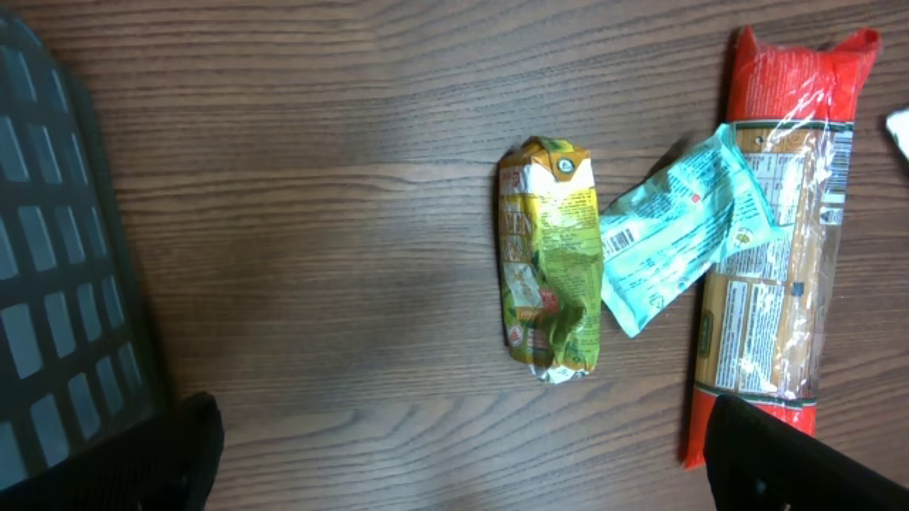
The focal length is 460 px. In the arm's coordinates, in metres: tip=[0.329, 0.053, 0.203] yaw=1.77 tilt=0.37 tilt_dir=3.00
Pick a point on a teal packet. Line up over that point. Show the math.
Teal packet: at (692, 217)
Where the gripper would land: (414, 272)
Error right in the picture ~ 0.174 m
Error up in the picture ~ 0.038 m
Picture right, in the arm's axes = (cos(yaw), sin(yaw)) = (cos(1.77), sin(1.77)) = (-0.198, 0.980)
Picture up, in the arm's axes = (-sin(yaw), cos(yaw)) = (-0.980, -0.198)
Move = error right * picture right + error up * picture up = 0.174 * (-0.198, 0.980) + 0.038 * (-0.980, -0.198) = (-0.072, 0.163) m
Goal = tip + move = (0.329, 0.053) + (-0.072, 0.163) = (0.257, 0.216) m
Distance to move = sqrt((-0.072)**2 + 0.163**2) = 0.178 m
Lined up before the move (within 0.02 m)? 0.178 >= 0.02, so no
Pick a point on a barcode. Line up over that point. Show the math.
Barcode: at (841, 136)
Where the gripper would land: (414, 272)
Error right in the picture ~ 0.264 m
Error up in the picture ~ 0.091 m
Picture right, in the arm's axes = (cos(yaw), sin(yaw)) = (cos(1.77), sin(1.77)) = (-0.198, 0.980)
Picture up, in the arm's axes = (-sin(yaw), cos(yaw)) = (-0.980, -0.198)
Move = error right * picture right + error up * picture up = 0.264 * (-0.198, 0.980) + 0.091 * (-0.980, -0.198) = (-0.141, 0.241) m
Goal = tip + move = (0.329, 0.053) + (-0.141, 0.241) = (0.188, 0.294) m
Distance to move = sqrt((-0.141)**2 + 0.241**2) = 0.279 m
Lined up before the move (within 0.02 m)? 0.279 >= 0.02, so no
